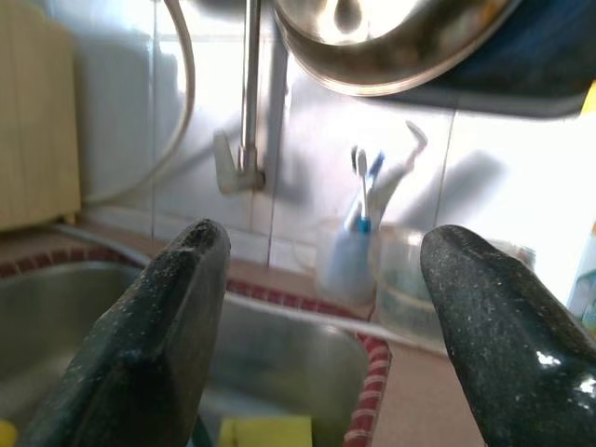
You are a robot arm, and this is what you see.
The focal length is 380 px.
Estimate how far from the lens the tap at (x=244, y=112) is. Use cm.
I'd say 43 cm.
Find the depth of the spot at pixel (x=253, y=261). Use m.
0.50 m.
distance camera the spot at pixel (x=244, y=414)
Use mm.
Its depth is about 412 mm.
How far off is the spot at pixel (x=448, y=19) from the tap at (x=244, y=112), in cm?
approx 23 cm
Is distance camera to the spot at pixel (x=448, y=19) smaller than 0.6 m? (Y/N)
Y
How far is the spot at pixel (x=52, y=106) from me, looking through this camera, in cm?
The depth is 49 cm.
